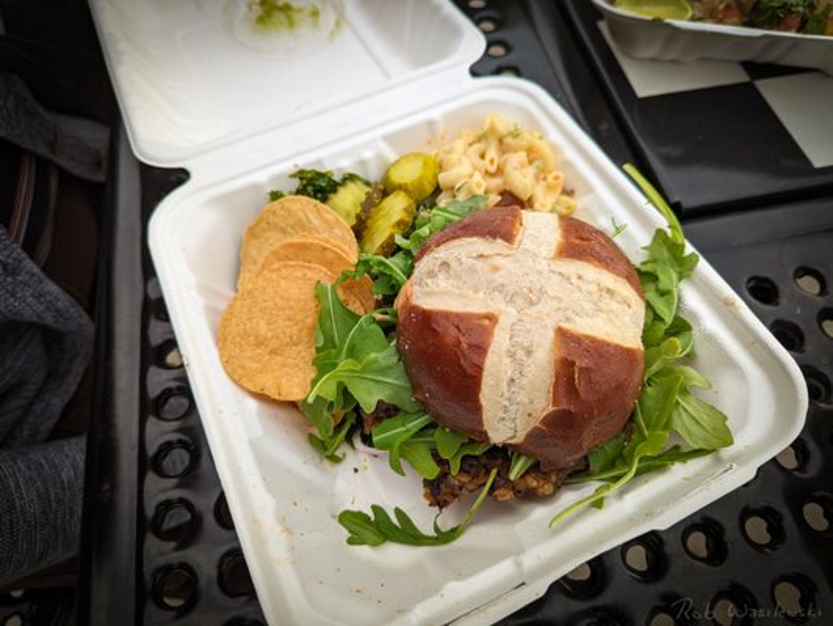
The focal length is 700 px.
[INFO] the potato chip located at (279, 327) real-world length: 2.6 inches
[INFO] the sandwich on pretzel roll located at (525, 332) span across: 4.0 inches
[INFO] the sandwich on pretzel roll located at (525, 332) → the potato chip located at (279, 327) length: 4.7 inches
[INFO] the potato chip located at (279, 327) compared to the sandwich on pretzel roll located at (525, 332), nearer: The sandwich on pretzel roll
